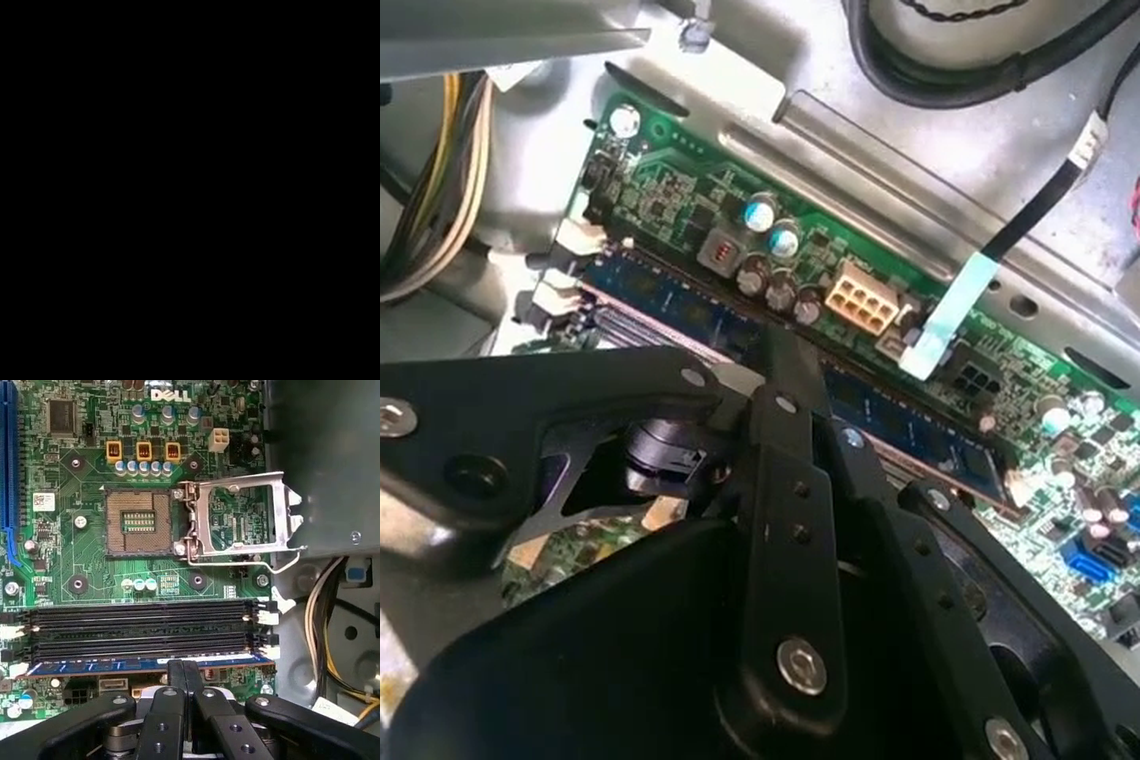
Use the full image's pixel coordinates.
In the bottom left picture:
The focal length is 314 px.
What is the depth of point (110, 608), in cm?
18.8
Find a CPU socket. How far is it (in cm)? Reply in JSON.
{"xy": [136, 522], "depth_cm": 19.6}
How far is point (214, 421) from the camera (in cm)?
20.6
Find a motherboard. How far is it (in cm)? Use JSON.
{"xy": [80, 553], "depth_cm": 19.3}
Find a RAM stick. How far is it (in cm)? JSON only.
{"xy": [144, 662], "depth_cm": 18.3}
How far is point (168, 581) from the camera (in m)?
0.199
